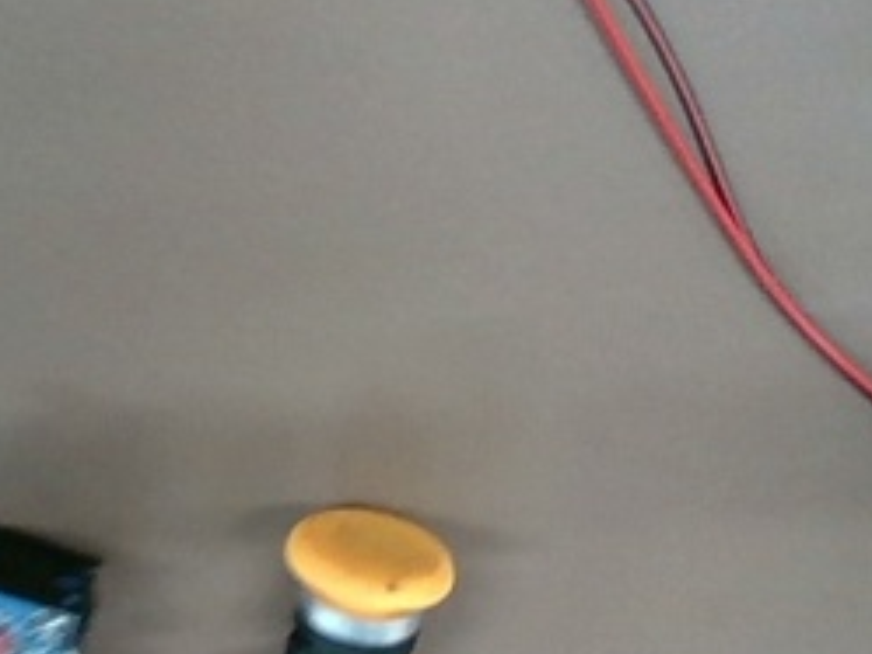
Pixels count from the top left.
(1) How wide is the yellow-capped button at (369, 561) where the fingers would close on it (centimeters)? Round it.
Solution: 4cm
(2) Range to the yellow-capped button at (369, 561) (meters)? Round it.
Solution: 0.30m
